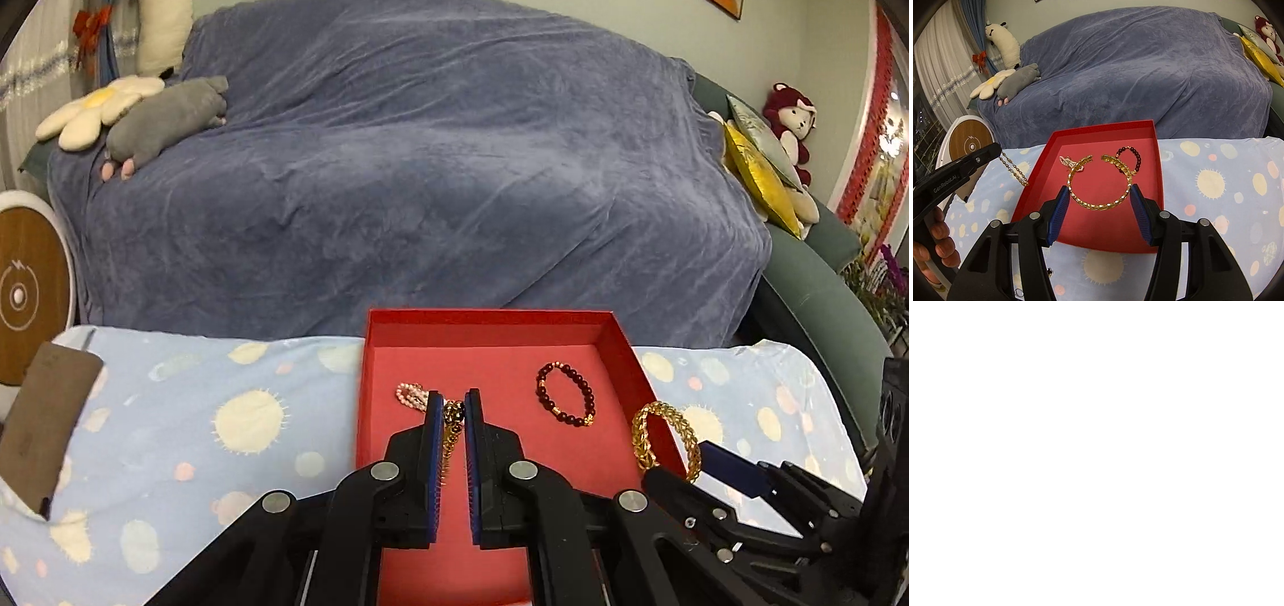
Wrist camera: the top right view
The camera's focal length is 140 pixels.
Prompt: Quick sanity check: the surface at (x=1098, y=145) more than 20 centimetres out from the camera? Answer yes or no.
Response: Yes

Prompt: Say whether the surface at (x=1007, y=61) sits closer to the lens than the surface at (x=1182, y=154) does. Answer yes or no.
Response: No

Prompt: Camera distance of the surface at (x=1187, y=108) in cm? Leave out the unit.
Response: 57.8

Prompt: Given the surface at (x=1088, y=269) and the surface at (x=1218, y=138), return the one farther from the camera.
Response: surface at (x=1218, y=138)

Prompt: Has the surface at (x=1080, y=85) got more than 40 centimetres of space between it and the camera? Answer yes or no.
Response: Yes

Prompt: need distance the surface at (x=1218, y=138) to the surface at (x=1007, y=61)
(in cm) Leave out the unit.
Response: 210.5

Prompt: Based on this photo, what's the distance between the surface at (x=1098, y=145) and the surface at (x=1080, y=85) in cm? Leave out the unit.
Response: 50.9

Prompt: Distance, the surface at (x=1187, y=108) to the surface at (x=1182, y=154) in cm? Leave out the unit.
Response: 46.8

